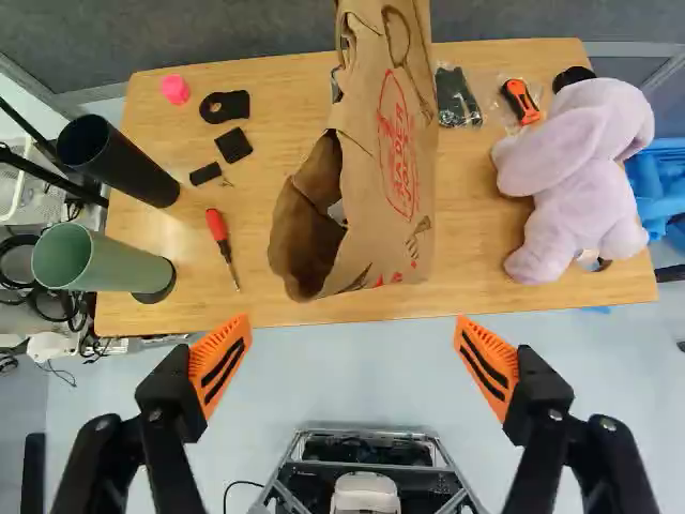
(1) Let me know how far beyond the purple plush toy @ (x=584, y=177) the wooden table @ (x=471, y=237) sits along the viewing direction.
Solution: ~4.5 in
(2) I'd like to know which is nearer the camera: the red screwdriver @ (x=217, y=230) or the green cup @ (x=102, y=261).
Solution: The green cup
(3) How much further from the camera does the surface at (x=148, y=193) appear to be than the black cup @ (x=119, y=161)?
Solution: ~3.1 in
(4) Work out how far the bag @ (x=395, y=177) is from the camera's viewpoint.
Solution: ~12.4 in
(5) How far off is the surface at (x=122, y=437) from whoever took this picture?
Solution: ~4.0 in
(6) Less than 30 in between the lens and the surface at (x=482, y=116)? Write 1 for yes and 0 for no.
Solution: 1
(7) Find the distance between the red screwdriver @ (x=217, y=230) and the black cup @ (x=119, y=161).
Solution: ~6.7 in
